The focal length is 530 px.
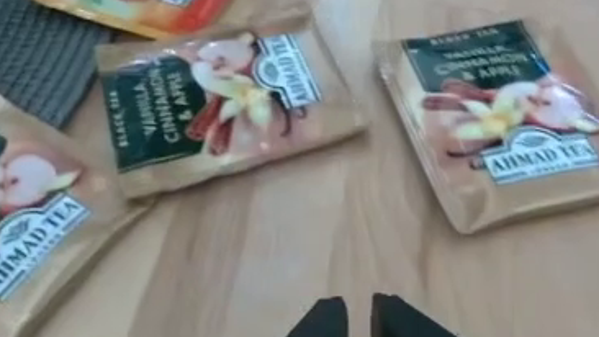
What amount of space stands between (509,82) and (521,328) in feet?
0.264

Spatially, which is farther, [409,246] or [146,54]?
[146,54]

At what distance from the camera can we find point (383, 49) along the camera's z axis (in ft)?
0.604

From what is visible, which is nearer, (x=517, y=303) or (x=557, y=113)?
(x=517, y=303)

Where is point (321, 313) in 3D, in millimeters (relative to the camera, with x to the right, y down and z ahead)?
(4, 26, 93)

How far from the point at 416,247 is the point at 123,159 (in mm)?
88

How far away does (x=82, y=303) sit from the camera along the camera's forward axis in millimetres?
134

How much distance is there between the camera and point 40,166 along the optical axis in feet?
0.524

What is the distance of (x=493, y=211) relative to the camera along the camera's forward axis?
0.464 ft

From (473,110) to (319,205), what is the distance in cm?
5.7

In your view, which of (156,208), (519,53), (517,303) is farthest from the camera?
(519,53)

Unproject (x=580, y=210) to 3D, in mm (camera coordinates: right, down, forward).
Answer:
(77, 12, 144)

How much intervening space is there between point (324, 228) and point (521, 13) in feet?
0.374

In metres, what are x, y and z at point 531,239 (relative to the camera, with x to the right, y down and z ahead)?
(0.062, 0.019, 0.139)

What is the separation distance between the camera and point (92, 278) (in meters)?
0.138

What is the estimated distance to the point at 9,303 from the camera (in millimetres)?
132

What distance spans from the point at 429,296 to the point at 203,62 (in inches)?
4.13

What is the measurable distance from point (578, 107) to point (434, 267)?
74 millimetres

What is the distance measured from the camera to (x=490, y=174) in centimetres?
14.9

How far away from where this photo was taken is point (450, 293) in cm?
13.1

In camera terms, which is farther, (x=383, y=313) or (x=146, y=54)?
(x=146, y=54)

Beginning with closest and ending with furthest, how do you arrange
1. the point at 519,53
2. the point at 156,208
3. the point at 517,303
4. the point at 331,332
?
1. the point at 331,332
2. the point at 517,303
3. the point at 156,208
4. the point at 519,53

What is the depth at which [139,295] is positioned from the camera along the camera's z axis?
0.135 m
